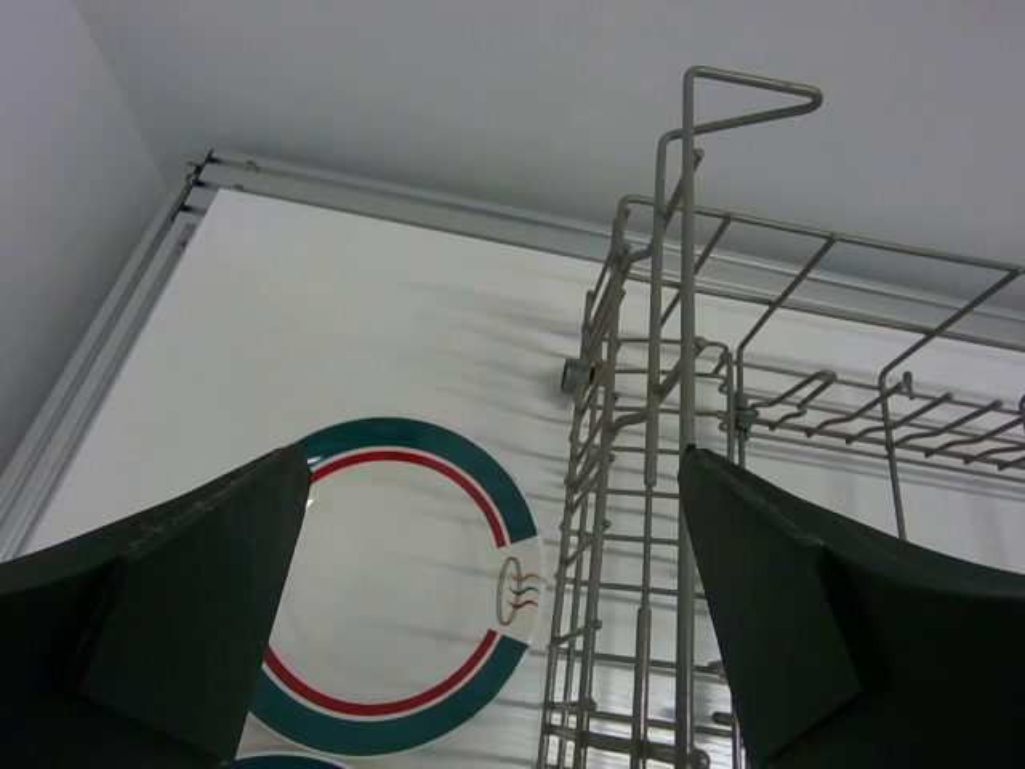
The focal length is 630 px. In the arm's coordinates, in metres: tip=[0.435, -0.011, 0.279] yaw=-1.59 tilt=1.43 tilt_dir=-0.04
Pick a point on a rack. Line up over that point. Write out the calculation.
Rack: pixel (657, 391)
Where the gripper would land: (450, 649)
Gap right in the image ≈ 0.071 m
Gap up in the image ≈ 0.064 m
Image right, in the arm's axes = (cos(yaw), sin(yaw)) = (cos(-1.59), sin(-1.59)) = (-0.019, -1.000)
Image up, in the arm's axes = (-sin(yaw), cos(yaw)) = (1.000, -0.019)
Move = gap right * image right + gap up * image up = 0.071 * (-0.019, -1.000) + 0.064 * (1.000, -0.019) = (0.063, -0.072) m
New position = tip + move = (0.435, -0.011) + (0.063, -0.072) = (0.498, -0.083) m
Length of the move = sqrt(0.063^2 + (-0.072)^2) = 0.096 m
Lined up before moving (within 0.02 m)? 0.096 >= 0.02, so no
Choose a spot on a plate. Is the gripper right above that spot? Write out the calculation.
Plate: pixel (407, 620)
Where the gripper would land: (450, 649)
Gap right in the image ≈ -0.027 m
Gap up in the image ≈ 0.015 m
Image right, in the arm's axes = (cos(yaw), sin(yaw)) = (cos(-1.59), sin(-1.59)) = (-0.019, -1.000)
Image up, in the arm's axes = (-sin(yaw), cos(yaw)) = (1.000, -0.019)
Move = gap right * image right + gap up * image up = -0.027 * (-0.019, -1.000) + 0.015 * (1.000, -0.019) = (0.016, 0.027) m
New position = tip + move = (0.435, -0.011) + (0.016, 0.027) = (0.451, 0.016) m
Length of the move = sqrt(0.016^2 + 0.027^2) = 0.031 m
Lined up (within 0.02 m)? 0.031 >= 0.02, so no
